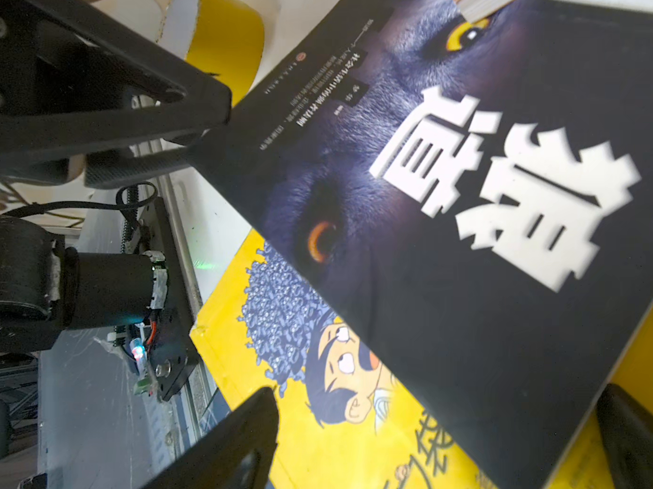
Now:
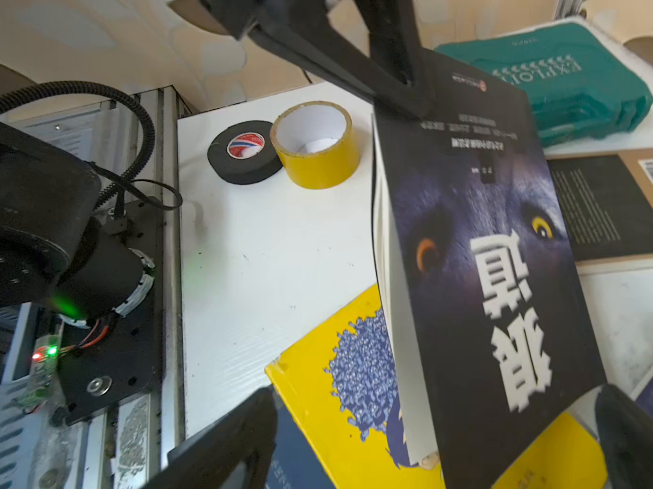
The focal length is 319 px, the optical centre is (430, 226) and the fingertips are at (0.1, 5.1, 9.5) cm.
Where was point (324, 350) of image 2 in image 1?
[235, 295]
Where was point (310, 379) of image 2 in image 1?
[226, 335]
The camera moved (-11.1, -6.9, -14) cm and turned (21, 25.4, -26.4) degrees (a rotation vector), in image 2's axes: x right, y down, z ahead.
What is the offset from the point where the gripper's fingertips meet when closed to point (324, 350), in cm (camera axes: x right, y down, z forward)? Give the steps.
Match in image 1: (235, 295)
Lens distortion: small
With the camera's turn undone = (235, 295) rotated by (-21, -25.4, 26.4) degrees = (-179, 291)
Shift in x = -179 − 324 = -503 px
Pixels from centre = -179 − 430 = -609 px
Depth = (focal length × move right − pixels from centre × move ahead) ÷ shift = (319 × (-11.1) − (-609) × (-14)) ÷ (-503) = (-3540.9 − 8526) ÷ (-503) = -12066.9 ÷ (-503) = 24.0 cm
Right of the camera ≈ -8.1 cm
Down from the camera ≈ 8.8 cm
Offset = (right, down, depth) − fingertips = (-8.1, 8.8, 24.0) − (0.1, 5.1, 9.5) = (-8.2, 3.7, 14.5) cm
Is that point where the fingertips would close? no
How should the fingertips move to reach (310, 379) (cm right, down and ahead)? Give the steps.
Match in image 1: (226, 335)
Lens distortion: small
With the camera's turn undone = (226, 335) rotated by (-21, -25.4, 26.4) degrees = (-301, 359)
Shift in x = -301 − 310 = -611 px
Pixels from centre = -301 − 430 = -731 px
Depth = (focal length × move right − pixels from centre × move ahead) ÷ shift = (319 × (-11.1) − (-731) × (-14)) ÷ (-611) = (-3540.9 − 10234) ÷ (-611) = -13774.9 ÷ (-611) = 22.5 cm
Right of the camera ≈ -8.5 cm
Down from the camera ≈ 10.1 cm
Offset = (right, down, depth) − fingertips = (-8.5, 10.1, 22.5) − (0.1, 5.1, 9.5) = (-8.6, 5.0, 13.0) cm
Is that point where the fingertips would close? no
